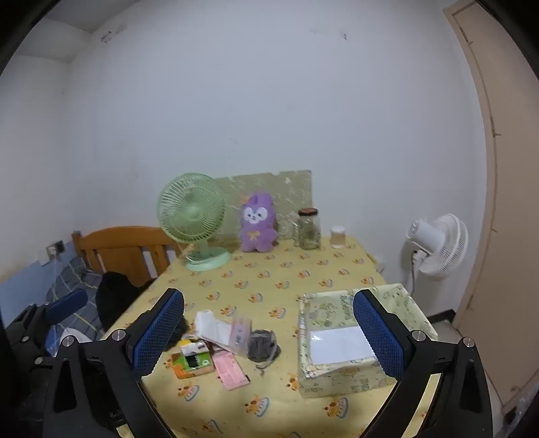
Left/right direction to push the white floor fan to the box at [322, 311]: left.
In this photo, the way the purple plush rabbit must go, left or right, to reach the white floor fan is right.
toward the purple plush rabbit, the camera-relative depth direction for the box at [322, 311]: farther
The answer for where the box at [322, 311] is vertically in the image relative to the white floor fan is down.
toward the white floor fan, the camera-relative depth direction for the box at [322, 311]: farther
